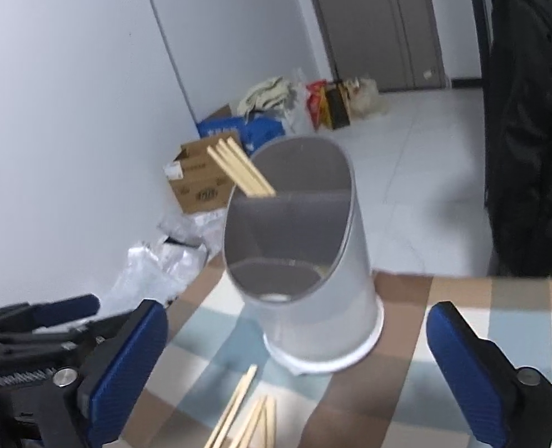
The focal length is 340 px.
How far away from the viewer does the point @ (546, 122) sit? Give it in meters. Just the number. 0.271
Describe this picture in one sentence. A gripper reaches over a checked surface with a slanted-top container holding some thin sticks, more sticks lying in front of it, and boxes and bags on the floor behind.
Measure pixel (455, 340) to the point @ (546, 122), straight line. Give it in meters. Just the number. 0.331
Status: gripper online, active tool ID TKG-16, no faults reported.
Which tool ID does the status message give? The active tool ID is TKG-16.
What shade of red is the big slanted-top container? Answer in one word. White
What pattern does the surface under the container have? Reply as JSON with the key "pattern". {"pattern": "checked"}
